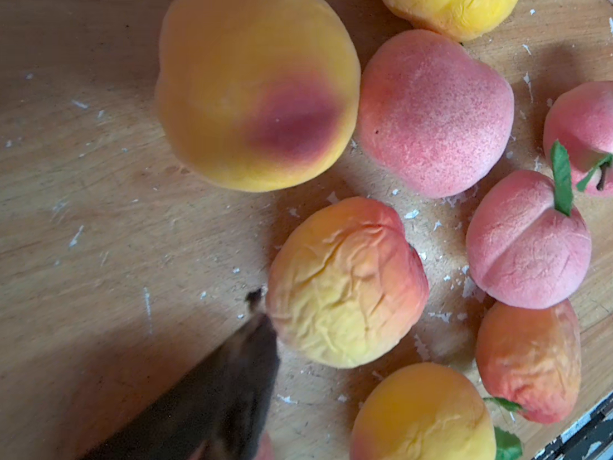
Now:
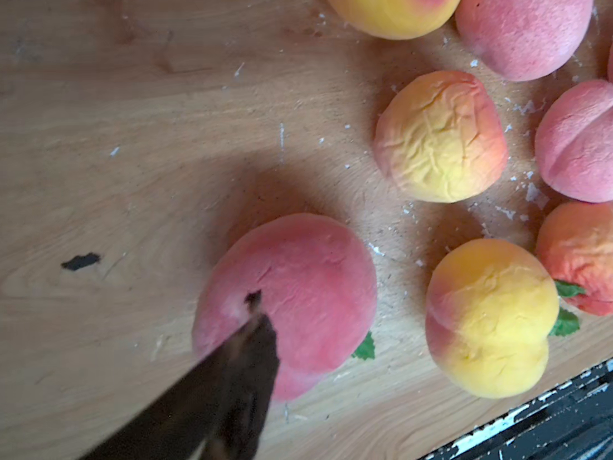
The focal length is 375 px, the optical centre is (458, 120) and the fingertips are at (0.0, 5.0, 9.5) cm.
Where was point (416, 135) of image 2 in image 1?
[305, 312]
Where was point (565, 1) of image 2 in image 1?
[478, 124]
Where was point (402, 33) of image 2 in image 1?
[277, 188]
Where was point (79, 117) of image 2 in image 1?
out of view
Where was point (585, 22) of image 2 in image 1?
[506, 132]
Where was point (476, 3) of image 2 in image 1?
[374, 129]
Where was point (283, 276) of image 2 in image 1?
out of view
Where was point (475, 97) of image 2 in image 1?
[379, 246]
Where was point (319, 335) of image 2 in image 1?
out of view
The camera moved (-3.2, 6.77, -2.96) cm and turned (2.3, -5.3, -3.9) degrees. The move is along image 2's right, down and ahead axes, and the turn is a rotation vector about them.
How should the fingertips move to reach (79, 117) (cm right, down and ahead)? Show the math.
Same point in image 1: out of view, so can't triangulate
Depth by eye ≈ 17.6 cm
Right of the camera = (x - centre x) × depth / focal length = (79 - 458) × 17.6 / 375 = -17.8 cm
Down from the camera = (y - centre y) × depth / focal length = (117 - 120) × 17.6 / 375 = -0.1 cm
From the fingertips = (right, down, depth) - fingertips = (-17.8, -0.1, 17.6) - (0.0, 5.0, 9.5) = (-17.8, -5.1, 8.1) cm
Would closing now pinch that exact spot? no
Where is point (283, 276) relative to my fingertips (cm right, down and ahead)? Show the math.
Same point in image 1: out of view, so can't triangulate
Depth by eye ≈ 15.4 cm
Right of the camera ≈ -7.2 cm
Down from the camera ≈ 6.0 cm
From the fingertips = (right, down, depth) - fingertips = (-7.2, 6.0, 15.4) - (0.0, 5.0, 9.5) = (-7.2, 1.0, 5.9) cm
Would closing now pinch that exact spot? no
